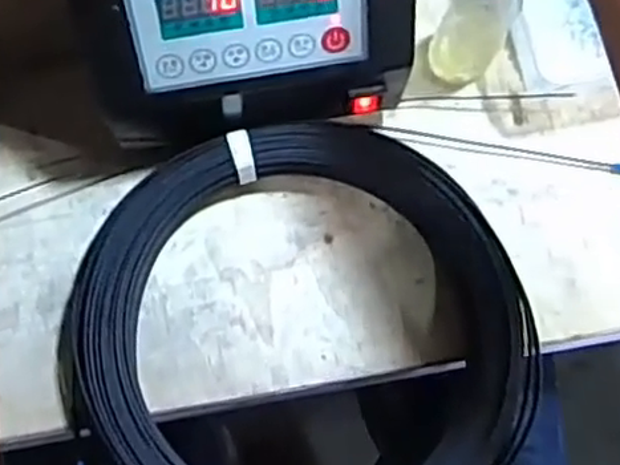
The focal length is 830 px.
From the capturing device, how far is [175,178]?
0.613 metres

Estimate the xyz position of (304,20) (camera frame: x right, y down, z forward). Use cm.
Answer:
(-0.4, -13.9, 54.2)

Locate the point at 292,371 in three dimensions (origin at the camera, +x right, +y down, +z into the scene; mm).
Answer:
(-14, 105, 636)

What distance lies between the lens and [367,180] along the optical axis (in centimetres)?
63.4

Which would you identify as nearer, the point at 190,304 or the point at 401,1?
the point at 401,1

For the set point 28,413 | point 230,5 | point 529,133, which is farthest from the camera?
point 529,133

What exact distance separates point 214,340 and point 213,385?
0.034 metres

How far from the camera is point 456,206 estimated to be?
61.8 cm

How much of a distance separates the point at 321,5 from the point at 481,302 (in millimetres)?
242

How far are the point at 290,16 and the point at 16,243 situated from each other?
0.925ft

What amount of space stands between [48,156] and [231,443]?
55.6 cm

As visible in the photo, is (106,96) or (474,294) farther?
(474,294)

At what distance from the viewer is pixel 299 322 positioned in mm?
643

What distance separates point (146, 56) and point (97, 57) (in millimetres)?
32

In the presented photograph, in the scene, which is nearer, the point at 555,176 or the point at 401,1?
the point at 401,1

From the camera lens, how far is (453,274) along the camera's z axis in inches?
24.84

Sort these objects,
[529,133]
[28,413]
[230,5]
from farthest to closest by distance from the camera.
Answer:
1. [529,133]
2. [28,413]
3. [230,5]

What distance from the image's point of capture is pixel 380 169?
2.065ft

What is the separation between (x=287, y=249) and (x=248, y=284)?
4.1cm

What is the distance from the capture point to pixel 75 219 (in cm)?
65.1

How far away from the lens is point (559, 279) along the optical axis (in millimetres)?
662

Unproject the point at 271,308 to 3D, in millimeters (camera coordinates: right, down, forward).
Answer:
(-30, 59, 644)

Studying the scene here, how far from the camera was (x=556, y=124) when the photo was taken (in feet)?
2.233
